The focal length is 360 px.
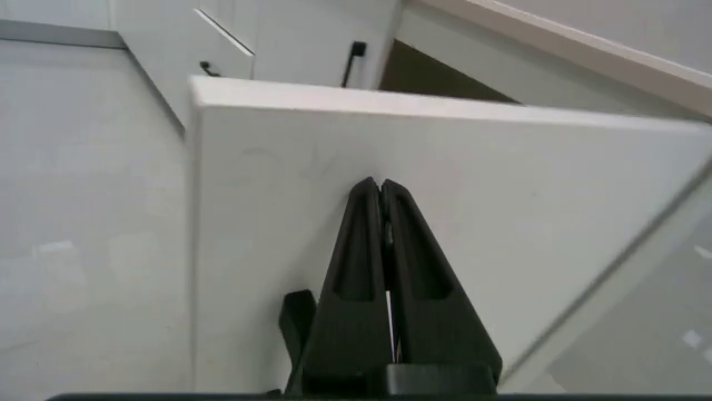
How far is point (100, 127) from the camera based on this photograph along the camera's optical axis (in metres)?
1.356

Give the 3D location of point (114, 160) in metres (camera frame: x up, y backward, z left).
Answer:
(0.148, -1.212, 0.833)

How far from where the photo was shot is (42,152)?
1.168m

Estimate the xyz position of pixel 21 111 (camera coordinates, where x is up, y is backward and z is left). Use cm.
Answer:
(34.8, -132.2, 126.2)

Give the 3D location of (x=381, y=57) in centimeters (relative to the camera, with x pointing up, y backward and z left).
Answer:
(22.4, -54.8, -3.6)

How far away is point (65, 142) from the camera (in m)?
1.238

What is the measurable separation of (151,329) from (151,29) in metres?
1.272

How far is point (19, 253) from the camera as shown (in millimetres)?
852

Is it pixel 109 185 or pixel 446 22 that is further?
pixel 109 185

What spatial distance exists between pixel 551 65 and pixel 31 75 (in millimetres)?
2082

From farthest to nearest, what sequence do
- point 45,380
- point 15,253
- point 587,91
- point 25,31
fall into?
point 25,31 → point 15,253 → point 45,380 → point 587,91

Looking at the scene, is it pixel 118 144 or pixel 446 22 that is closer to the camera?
pixel 446 22

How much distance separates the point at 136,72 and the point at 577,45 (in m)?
2.076

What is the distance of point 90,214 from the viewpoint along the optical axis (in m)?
1.001

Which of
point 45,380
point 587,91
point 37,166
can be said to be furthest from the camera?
point 37,166

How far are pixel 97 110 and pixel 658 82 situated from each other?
1.775 m

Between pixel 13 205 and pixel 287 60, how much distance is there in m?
0.864

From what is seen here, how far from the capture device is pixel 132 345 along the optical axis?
0.747 m

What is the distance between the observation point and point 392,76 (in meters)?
0.575

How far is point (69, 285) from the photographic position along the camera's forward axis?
2.678ft

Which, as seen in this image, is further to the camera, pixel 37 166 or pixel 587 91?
pixel 37 166

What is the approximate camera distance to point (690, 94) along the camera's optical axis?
0.290 metres

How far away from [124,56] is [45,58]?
35.0cm
